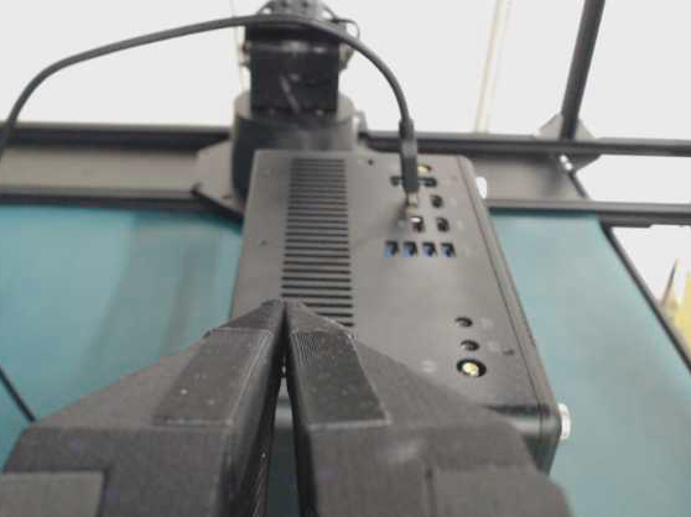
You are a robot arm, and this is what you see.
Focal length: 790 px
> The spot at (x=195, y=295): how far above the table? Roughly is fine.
Its height is 0.00 m.
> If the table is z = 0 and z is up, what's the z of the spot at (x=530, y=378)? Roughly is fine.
Its height is 0.20 m.
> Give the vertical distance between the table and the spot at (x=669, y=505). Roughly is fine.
It's 0.00 m up.
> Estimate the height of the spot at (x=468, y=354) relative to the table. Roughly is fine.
Its height is 0.20 m.
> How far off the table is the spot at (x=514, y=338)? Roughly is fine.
It's 0.20 m up.
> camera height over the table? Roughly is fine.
The camera is at 0.39 m.
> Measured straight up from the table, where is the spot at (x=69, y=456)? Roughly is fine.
It's 0.34 m up.
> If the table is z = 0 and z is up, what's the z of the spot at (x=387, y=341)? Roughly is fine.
It's 0.20 m up.
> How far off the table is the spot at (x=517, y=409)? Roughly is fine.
It's 0.20 m up.
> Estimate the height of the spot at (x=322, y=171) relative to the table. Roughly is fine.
It's 0.20 m up.
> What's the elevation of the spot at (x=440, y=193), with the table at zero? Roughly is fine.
Its height is 0.20 m.
